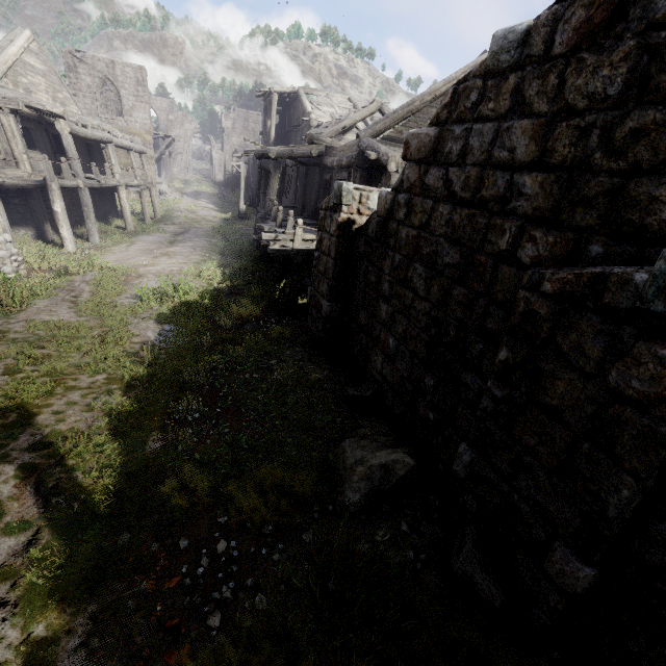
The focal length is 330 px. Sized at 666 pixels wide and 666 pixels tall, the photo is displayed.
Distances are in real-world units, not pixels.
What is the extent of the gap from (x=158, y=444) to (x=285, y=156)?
529 inches

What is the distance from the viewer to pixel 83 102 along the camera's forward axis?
2891 cm

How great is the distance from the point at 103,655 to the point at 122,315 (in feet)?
22.4

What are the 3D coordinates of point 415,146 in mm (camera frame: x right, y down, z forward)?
(1129, -2548, 4543)

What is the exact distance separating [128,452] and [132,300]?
19.6 ft

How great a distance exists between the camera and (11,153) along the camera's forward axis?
556 inches

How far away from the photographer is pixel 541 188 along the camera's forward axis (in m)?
2.93

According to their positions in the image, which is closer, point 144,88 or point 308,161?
point 308,161

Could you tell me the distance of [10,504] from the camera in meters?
3.42

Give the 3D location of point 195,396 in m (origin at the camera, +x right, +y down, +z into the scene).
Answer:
(-2.31, 1.07, 5.59)

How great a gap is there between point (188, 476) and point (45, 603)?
5.09ft

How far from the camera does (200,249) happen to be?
53.3ft

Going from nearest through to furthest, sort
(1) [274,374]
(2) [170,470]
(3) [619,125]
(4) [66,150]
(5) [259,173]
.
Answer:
(3) [619,125], (2) [170,470], (1) [274,374], (4) [66,150], (5) [259,173]

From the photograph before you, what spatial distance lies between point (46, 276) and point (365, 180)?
33.8 ft

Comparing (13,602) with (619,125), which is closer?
(619,125)

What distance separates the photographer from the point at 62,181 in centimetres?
1373

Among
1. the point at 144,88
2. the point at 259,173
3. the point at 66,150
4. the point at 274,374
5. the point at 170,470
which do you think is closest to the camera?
the point at 170,470

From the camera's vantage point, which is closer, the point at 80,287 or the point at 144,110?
the point at 80,287

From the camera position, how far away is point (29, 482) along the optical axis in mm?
3670

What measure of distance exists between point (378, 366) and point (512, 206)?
331cm

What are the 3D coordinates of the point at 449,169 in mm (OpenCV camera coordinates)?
(1390, -1964, 3990)

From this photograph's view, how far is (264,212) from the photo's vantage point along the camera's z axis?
1512cm

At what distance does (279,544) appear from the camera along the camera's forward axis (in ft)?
11.1
